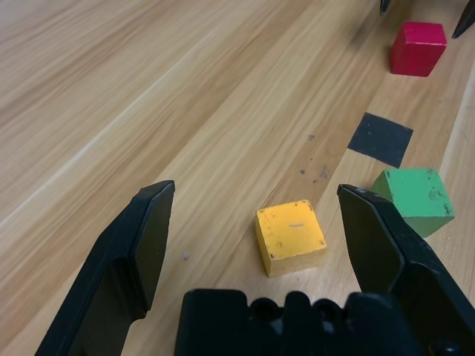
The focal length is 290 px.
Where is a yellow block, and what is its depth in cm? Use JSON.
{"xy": [291, 237], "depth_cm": 18.9}
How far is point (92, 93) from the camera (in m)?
0.33
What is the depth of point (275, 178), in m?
0.26
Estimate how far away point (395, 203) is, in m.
0.20
